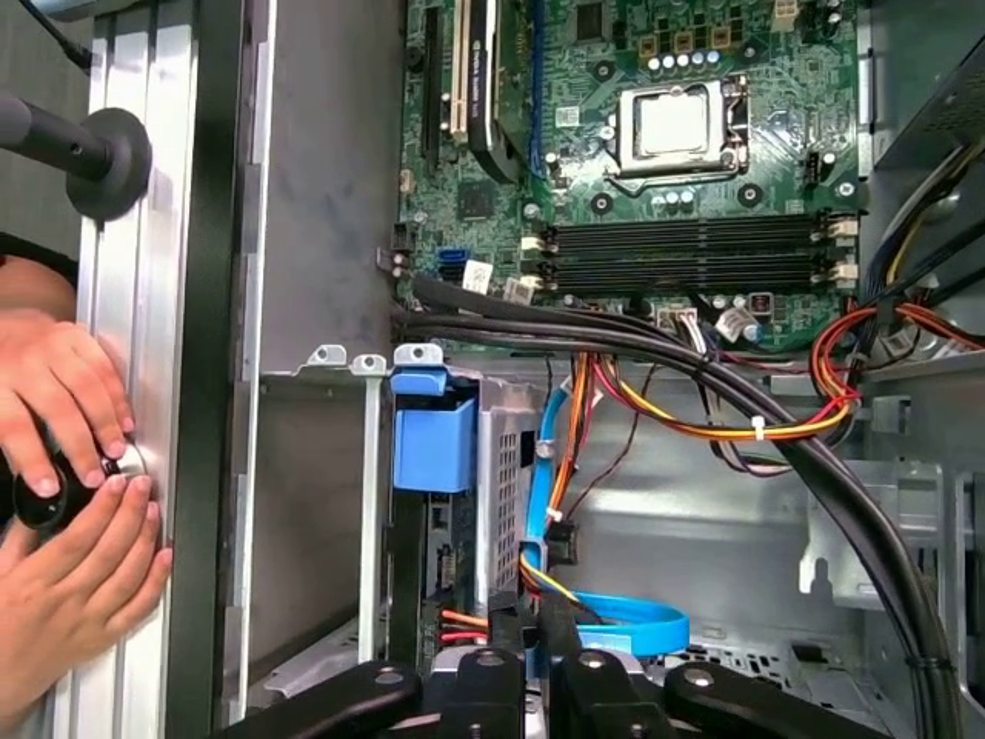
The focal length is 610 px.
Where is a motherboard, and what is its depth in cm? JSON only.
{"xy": [637, 157], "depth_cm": 32.0}
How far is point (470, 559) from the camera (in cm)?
20.9
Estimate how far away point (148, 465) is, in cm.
42.6
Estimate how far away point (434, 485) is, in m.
0.197
